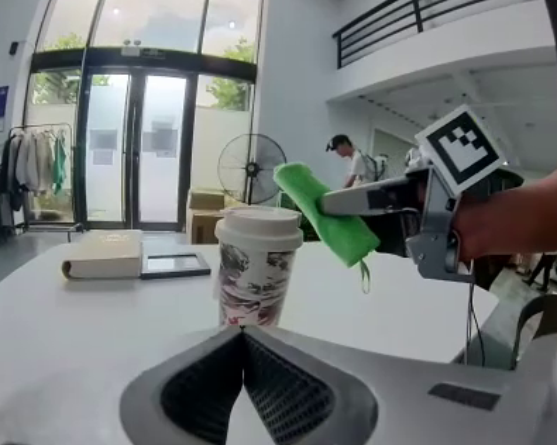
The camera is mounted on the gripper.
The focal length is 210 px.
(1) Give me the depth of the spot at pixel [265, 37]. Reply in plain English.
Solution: The spot at pixel [265, 37] appears at a camera distance of 2.66 m.
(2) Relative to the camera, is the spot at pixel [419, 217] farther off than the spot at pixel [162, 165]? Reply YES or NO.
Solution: NO
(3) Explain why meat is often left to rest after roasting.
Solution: Resting lets the juices settle back into the meat, so less runs out when it's carved.
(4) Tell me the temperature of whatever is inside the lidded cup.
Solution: I can't tell the temperature of the cup's contents from a photo.
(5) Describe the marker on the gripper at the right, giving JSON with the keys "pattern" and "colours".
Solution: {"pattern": "blocky squares inside a square border", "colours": ["black", "white"]}
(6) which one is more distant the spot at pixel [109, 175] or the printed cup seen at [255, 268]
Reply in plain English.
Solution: Between the spot at pixel [109, 175] and the printed cup seen at [255, 268], the one lying at greater depth is the spot at pixel [109, 175].
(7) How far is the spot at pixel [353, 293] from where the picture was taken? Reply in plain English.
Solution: The distance between the lens and the spot at pixel [353, 293] is 0.47 m.
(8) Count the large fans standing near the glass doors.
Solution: One fan.
